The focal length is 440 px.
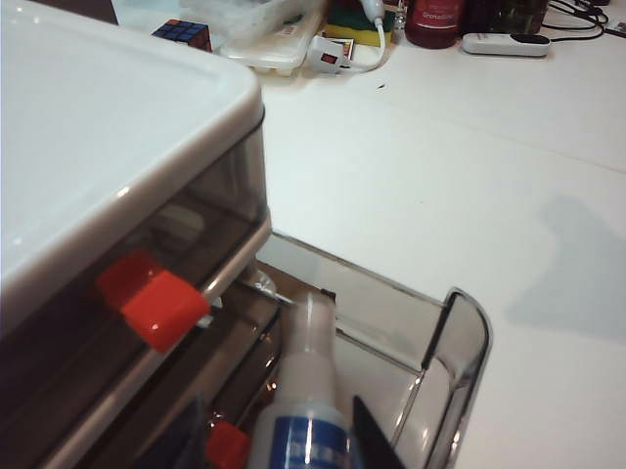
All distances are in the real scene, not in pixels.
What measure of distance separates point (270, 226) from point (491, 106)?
1.745 feet

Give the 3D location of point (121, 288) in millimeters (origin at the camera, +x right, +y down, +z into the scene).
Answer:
(-48, 13, 106)

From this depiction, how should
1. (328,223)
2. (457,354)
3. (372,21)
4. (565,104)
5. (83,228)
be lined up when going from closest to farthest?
1. (83,228)
2. (457,354)
3. (328,223)
4. (565,104)
5. (372,21)

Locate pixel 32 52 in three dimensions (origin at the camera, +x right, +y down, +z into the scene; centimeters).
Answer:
(-8.7, -5.6, 13.5)

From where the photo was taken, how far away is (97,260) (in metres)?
0.10

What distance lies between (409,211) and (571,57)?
0.47 m

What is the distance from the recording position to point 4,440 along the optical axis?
0.10m

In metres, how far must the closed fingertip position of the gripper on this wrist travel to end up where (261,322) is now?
0.09

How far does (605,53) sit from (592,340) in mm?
579

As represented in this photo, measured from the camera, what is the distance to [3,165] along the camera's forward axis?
0.319ft

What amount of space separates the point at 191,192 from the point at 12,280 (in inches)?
1.76

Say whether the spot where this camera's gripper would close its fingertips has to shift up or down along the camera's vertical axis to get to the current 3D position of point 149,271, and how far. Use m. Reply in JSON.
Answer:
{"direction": "up", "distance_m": 0.029}

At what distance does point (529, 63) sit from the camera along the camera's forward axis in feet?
2.26

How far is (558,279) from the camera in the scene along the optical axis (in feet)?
1.30

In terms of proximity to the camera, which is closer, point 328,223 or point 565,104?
point 328,223

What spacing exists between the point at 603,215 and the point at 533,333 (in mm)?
181

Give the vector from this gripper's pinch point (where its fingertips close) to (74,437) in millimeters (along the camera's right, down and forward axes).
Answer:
(-52, 12, 16)

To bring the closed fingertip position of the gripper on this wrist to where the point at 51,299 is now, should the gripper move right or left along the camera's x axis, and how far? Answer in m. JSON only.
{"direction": "left", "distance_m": 0.045}

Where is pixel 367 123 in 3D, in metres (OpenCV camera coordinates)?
(0.059, -0.143, 0.566)

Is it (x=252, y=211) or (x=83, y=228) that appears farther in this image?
(x=252, y=211)

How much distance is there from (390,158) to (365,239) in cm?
13.5

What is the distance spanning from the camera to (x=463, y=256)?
1.357 feet

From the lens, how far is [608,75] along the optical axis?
66.7cm

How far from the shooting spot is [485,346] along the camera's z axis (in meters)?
0.14

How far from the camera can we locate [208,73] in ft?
0.41

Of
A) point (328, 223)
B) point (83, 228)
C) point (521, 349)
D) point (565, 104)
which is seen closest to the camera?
point (83, 228)
